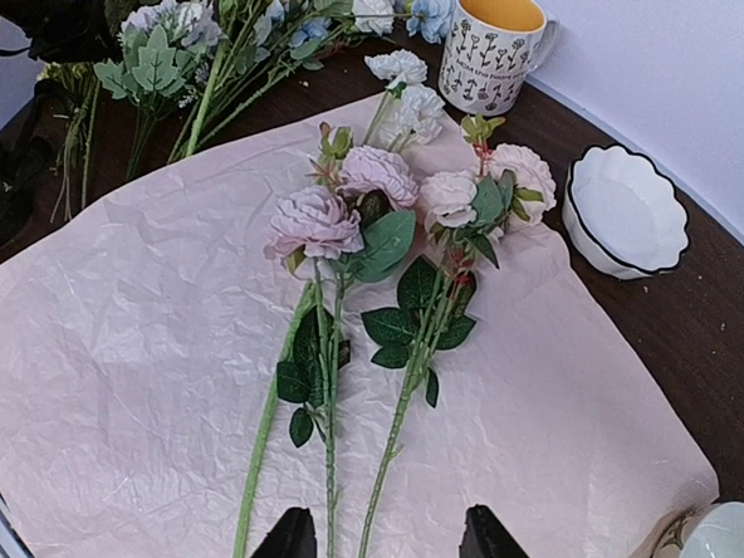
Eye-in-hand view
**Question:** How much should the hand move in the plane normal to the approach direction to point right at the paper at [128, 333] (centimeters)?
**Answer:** Left by 21.2 cm; down by 6.4 cm

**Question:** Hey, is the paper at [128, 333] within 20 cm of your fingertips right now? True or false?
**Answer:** False

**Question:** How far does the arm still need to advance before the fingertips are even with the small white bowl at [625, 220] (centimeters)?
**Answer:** 31.4 cm

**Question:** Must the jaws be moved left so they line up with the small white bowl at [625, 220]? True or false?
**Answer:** False

